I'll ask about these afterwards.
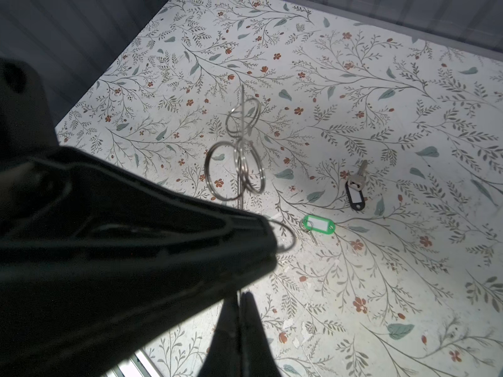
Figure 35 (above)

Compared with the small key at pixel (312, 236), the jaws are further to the left in the image.
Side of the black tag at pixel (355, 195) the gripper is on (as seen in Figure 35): left
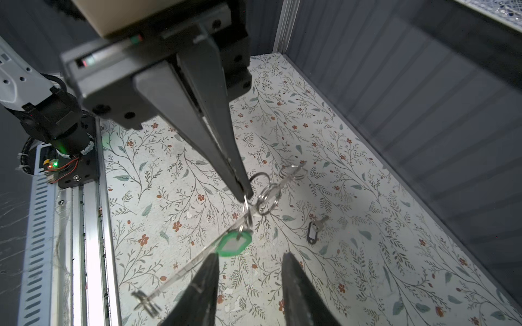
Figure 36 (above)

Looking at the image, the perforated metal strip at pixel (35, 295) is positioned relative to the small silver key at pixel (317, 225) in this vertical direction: down.
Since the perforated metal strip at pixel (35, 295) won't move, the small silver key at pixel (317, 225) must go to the left in the image to meet it.
